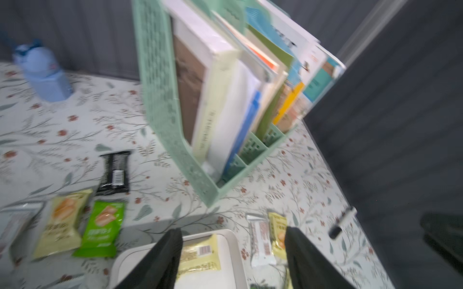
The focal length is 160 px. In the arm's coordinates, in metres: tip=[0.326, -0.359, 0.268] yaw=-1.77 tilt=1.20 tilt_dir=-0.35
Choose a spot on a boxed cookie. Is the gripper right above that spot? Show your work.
Boxed cookie: at (197, 255)
Where the gripper would land: (177, 271)
Offset right in the picture ≈ 0.029 m
Offset up in the picture ≈ 0.020 m
Picture right, in the arm's axes = (cos(yaw), sin(yaw)) = (cos(-1.77), sin(-1.77)) = (-0.198, -0.980)
Picture up, in the arm's axes = (-sin(yaw), cos(yaw)) = (0.980, -0.198)
Move = offset right × picture right + offset up × picture up = 0.029 × (-0.198, -0.980) + 0.020 × (0.980, -0.198) = (0.014, -0.032) m
Target = tip + move = (0.326, -0.359) + (0.014, -0.032) = (0.340, -0.391) m
Distance to move = √(0.014² + (-0.032)²) = 0.035 m
Lined up (within 0.02 m)? 0.035 ≥ 0.02, so no
